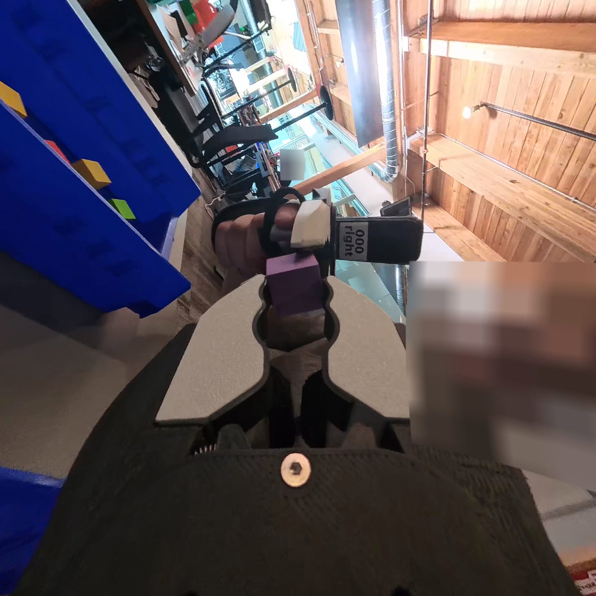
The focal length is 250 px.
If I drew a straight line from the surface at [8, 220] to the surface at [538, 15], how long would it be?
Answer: 370 cm
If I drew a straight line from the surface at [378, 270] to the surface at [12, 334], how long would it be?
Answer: 480 cm
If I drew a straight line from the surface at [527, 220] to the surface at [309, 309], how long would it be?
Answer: 344 cm
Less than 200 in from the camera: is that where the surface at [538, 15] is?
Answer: Yes
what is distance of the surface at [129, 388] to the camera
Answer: 7 cm
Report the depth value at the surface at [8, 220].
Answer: 18 cm
